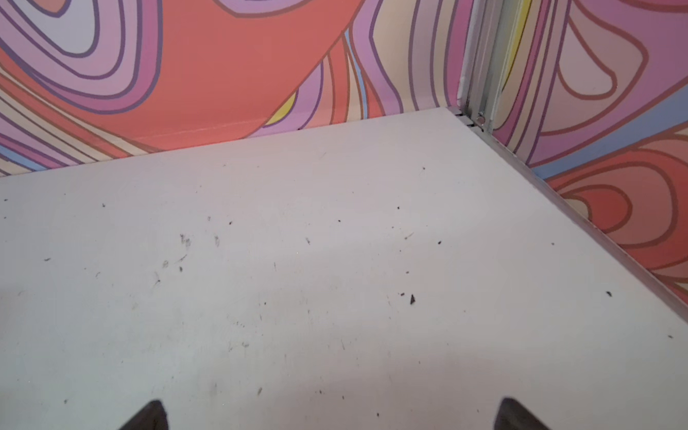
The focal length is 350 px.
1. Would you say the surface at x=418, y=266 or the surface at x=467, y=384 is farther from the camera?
The surface at x=418, y=266
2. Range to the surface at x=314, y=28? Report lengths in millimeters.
Approximately 375 millimeters
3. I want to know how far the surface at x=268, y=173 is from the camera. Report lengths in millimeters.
Approximately 340 millimeters
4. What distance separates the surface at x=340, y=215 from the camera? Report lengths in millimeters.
Approximately 288 millimeters
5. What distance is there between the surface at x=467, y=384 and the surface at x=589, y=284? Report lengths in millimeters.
Approximately 111 millimeters
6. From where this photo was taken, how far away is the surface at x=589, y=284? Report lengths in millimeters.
Approximately 225 millimeters
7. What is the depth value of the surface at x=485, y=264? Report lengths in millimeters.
Approximately 241 millimeters
